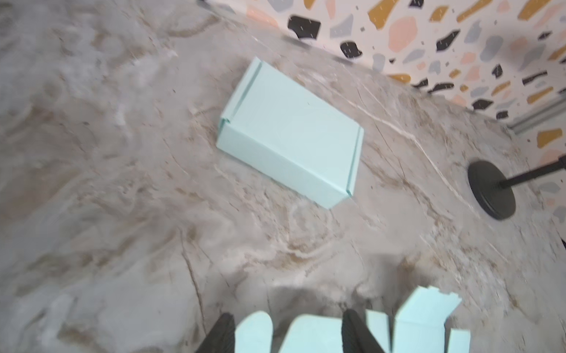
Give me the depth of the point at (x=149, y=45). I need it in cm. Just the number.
28.8

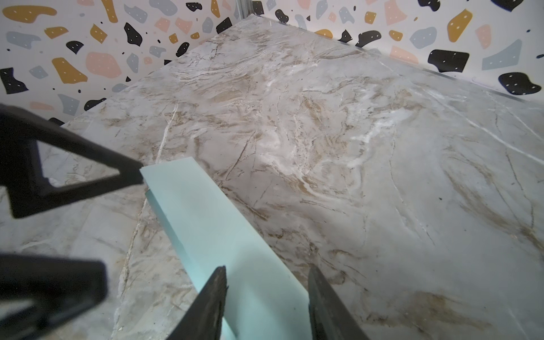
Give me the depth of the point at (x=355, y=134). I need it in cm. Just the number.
28.2

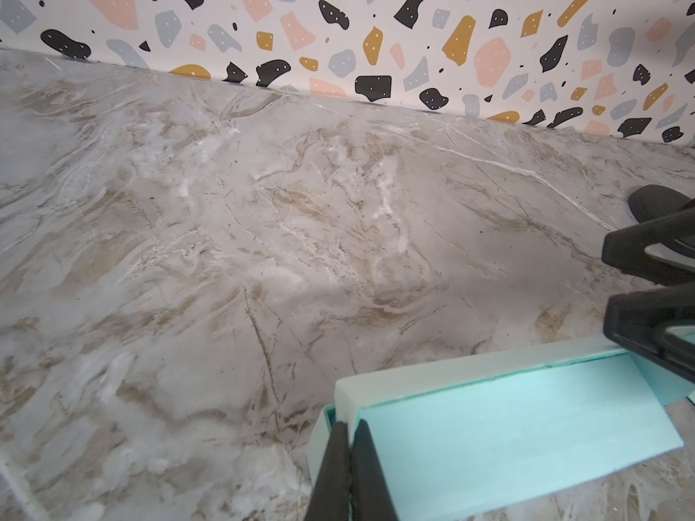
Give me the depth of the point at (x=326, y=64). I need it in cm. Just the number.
42.6

